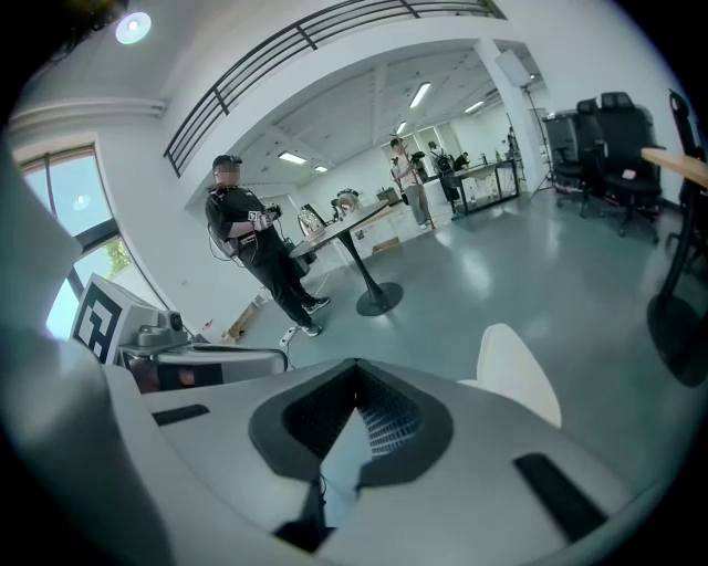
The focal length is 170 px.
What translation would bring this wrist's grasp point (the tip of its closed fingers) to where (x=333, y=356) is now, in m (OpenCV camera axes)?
(-0.152, 0.480, 1.014)

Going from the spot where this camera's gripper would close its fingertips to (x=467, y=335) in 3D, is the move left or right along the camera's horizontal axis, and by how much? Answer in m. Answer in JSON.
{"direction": "right", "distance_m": 0.599}

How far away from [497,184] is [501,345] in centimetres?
296.5

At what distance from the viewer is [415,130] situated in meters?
4.682

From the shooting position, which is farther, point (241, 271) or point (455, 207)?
point (241, 271)

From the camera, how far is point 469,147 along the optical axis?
4.235 meters

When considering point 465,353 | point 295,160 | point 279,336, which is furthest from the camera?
point 295,160

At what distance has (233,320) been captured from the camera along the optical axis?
2526mm

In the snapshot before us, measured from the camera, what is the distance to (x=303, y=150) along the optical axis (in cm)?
346.3

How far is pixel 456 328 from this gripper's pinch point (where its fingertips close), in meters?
0.953

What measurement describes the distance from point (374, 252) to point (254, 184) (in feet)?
13.943

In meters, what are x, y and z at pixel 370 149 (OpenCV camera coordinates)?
(0.530, -5.002, 5.396)

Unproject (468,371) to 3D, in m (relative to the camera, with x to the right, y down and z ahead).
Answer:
(0.517, 0.419, 0.631)

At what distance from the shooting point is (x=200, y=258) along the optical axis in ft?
7.369

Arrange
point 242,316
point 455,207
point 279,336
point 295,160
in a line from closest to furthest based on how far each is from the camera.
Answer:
1. point 279,336
2. point 455,207
3. point 242,316
4. point 295,160

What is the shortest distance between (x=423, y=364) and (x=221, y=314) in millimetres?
3038

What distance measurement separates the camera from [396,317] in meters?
1.141

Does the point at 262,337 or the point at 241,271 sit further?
the point at 241,271

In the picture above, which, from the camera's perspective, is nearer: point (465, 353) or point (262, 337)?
point (465, 353)

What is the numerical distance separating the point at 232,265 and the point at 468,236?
3.838 meters

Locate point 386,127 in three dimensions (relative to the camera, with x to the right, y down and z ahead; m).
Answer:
(0.934, -4.705, 4.015)

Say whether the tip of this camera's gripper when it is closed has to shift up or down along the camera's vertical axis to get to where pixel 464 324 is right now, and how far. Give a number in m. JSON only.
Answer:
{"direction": "down", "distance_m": 0.191}

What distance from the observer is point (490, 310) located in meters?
0.803

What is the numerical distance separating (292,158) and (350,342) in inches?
150.07

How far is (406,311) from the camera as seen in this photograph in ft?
3.745

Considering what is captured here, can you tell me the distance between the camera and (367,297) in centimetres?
149.0

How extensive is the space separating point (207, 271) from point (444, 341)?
340.9cm
